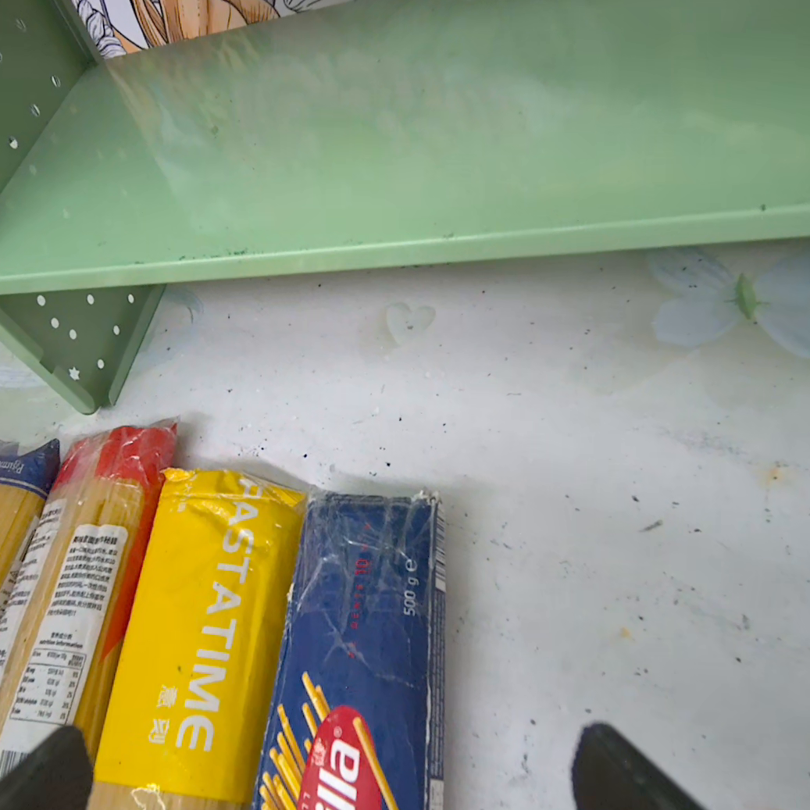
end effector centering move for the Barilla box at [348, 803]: 0.8 cm right, then 10.5 cm down
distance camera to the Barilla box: 19.2 cm
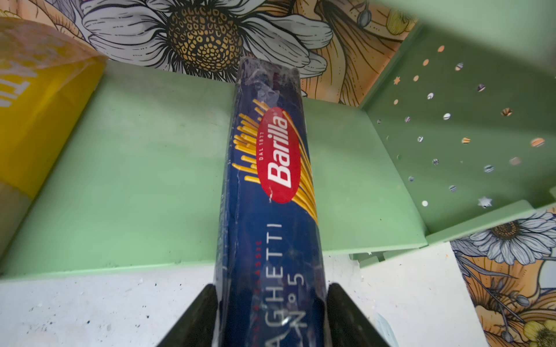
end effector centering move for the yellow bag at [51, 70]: 16.1 cm left, then 9.3 cm up
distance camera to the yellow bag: 14.4 cm
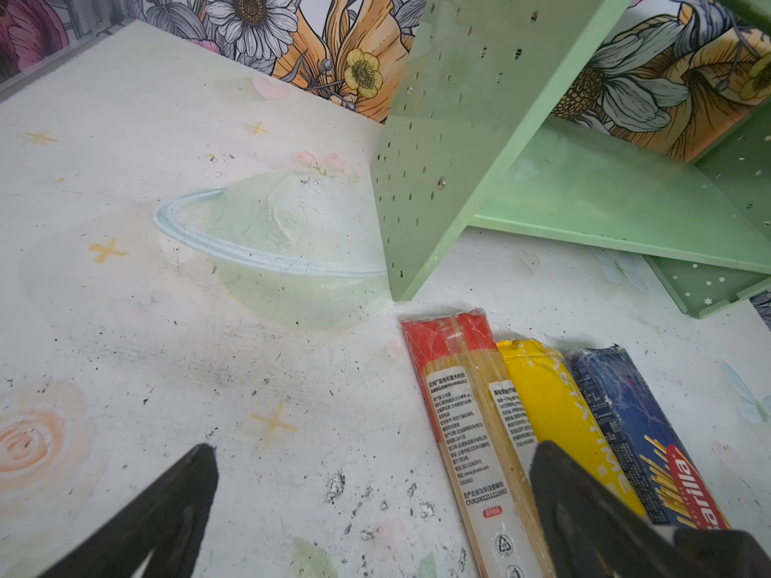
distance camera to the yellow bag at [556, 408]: 28.8 cm
